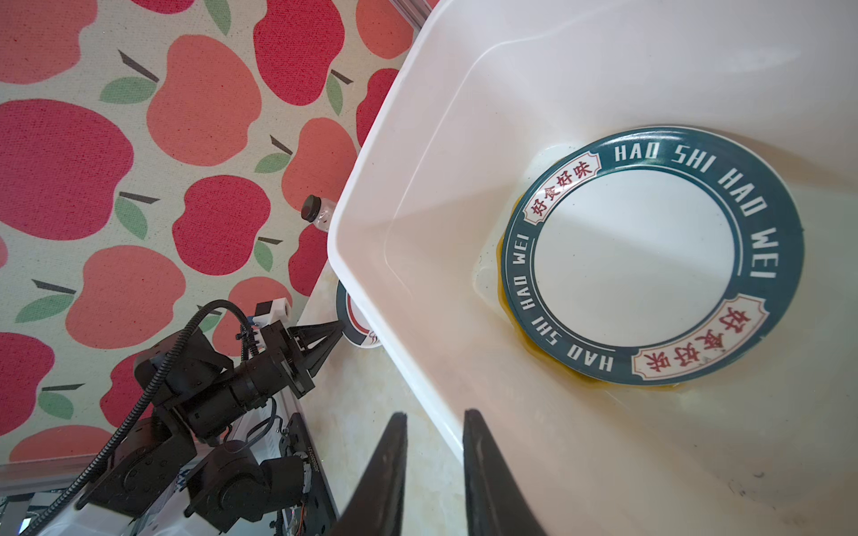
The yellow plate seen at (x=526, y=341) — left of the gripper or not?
no

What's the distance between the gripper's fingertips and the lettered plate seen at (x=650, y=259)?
about 8.1 inches

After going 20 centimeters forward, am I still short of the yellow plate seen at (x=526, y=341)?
no

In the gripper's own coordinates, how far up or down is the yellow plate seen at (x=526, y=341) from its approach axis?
3.4 inches down

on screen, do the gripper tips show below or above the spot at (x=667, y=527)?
above

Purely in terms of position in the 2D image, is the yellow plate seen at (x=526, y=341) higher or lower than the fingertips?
higher

